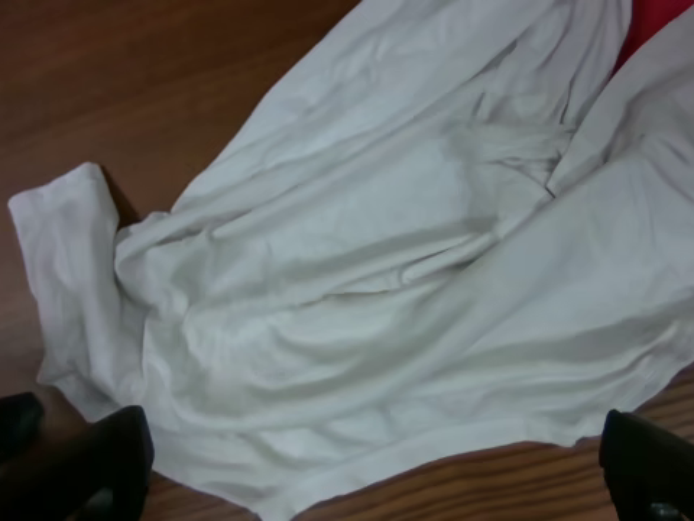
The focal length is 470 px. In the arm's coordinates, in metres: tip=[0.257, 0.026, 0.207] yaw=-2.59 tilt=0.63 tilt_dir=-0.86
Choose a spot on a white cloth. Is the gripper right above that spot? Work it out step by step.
White cloth: at (456, 253)
Going straight down, the gripper lands at: (423, 377)
Error right in the picture ≈ 0.021 m
Error up in the picture ≈ 0.080 m
Picture right, in the arm's axes = (cos(yaw), sin(yaw)) = (cos(-2.59), sin(-2.59)) = (-0.852, -0.524)
Picture up, in the arm's axes = (-sin(yaw), cos(yaw)) = (0.524, -0.852)
Move = error right * picture right + error up * picture up = 0.021 * (-0.852, -0.524) + 0.080 * (0.524, -0.852) = (0.024, -0.079) m
Goal = tip + move = (0.257, 0.026) + (0.024, -0.079) = (0.281, -0.053) m
Distance to move = sqrt(0.024^2 + (-0.079)^2) = 0.083 m
Lined up (within 0.02 m)? 0.083 >= 0.02, so no
